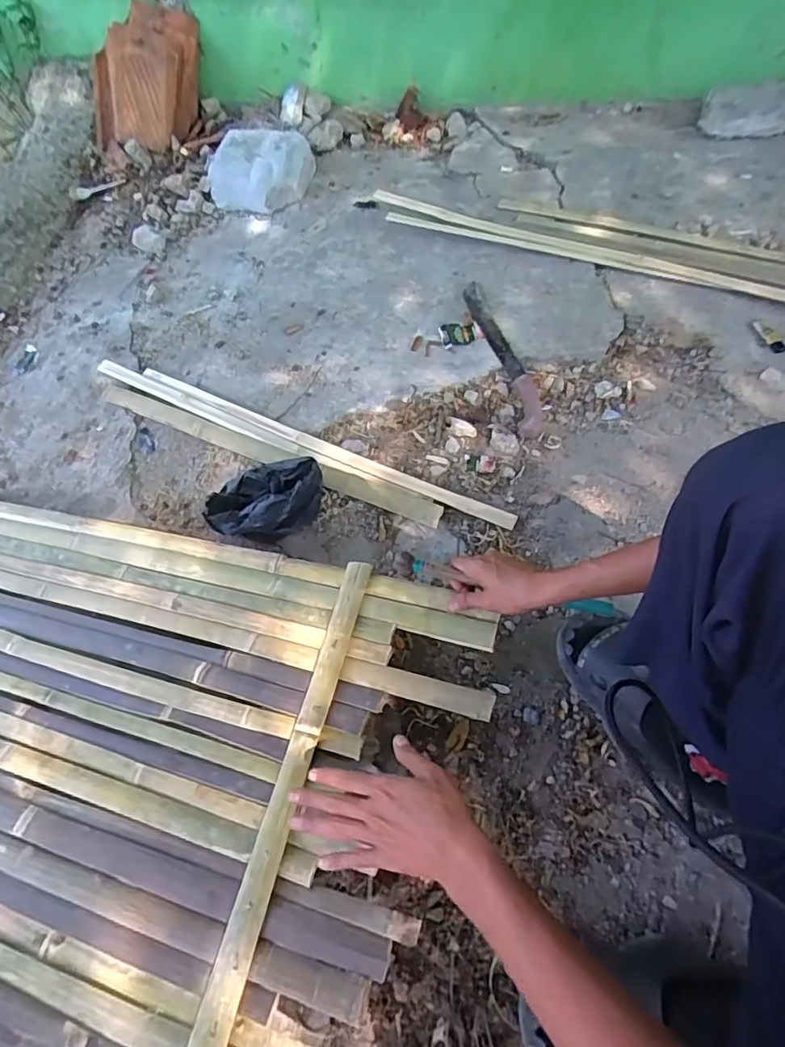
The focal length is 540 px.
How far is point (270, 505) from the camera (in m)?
0.81
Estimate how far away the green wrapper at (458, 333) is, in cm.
107.7
